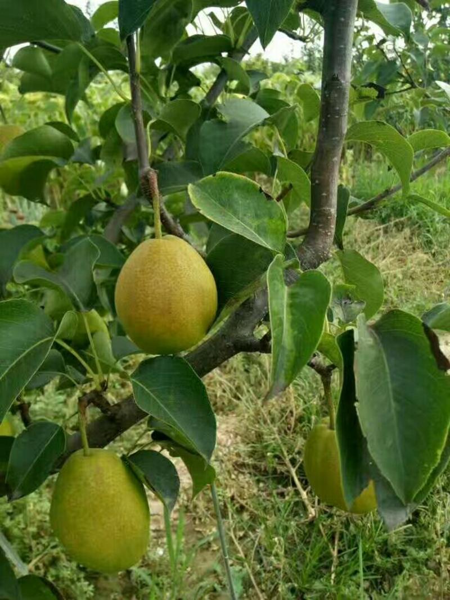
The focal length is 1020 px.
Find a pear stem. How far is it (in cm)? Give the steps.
Position in the image: (83, 425)
Endpoints: (81, 398), (86, 455)
Size in pixels = √((86 - 81)² + (455 - 398)²) = 57 px
Real size ≈ 4.3 cm
Distance from the camera = focal length · real size / size in pixels = 1020 · 4.3 / 57 = 76.9 cm
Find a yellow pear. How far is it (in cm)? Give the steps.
Position in the image: (166, 296)
Endpoints: (165, 236), (168, 353)
Size in pixels = √((168 - 165)² + (353 - 236)²) = 117 px
Real size ≈ 7.8 cm
Distance from the camera = focal length · real size / size in pixels = 1020 · 7.8 / 117 = 68.0 cm
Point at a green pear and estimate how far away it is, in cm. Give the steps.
Position in the image: (100, 511)
Endpoints: (82, 450), (117, 571)
Size in pixels = √((117 - 82)² + (571 - 450)²) = 126 px
Real size ≈ 9.4 cm
Distance from the camera = focal length · real size / size in pixels = 1020 · 9.4 / 126 = 76.1 cm
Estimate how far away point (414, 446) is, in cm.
57.7
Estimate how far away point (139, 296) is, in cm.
67.8
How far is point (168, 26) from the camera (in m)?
0.894
